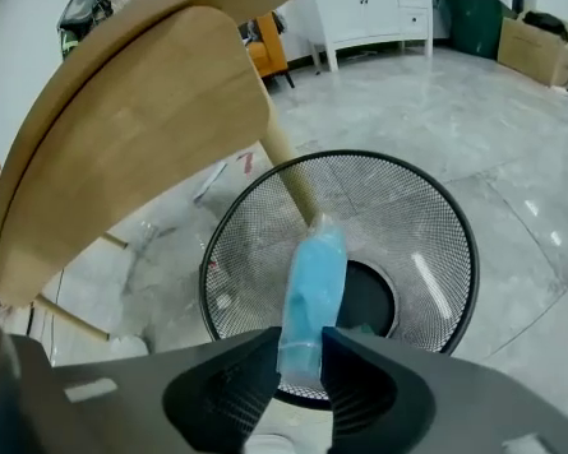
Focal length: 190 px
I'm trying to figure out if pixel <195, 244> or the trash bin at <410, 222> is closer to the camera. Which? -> trash bin at <410, 222>
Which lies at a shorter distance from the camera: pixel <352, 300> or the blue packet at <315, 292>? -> blue packet at <315, 292>
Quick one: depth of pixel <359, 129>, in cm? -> 67.1
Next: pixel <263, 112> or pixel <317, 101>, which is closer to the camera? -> pixel <263, 112>
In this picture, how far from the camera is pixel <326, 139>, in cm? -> 69.2
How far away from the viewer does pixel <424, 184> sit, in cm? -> 15.4
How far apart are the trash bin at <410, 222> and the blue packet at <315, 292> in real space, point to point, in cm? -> 39.7
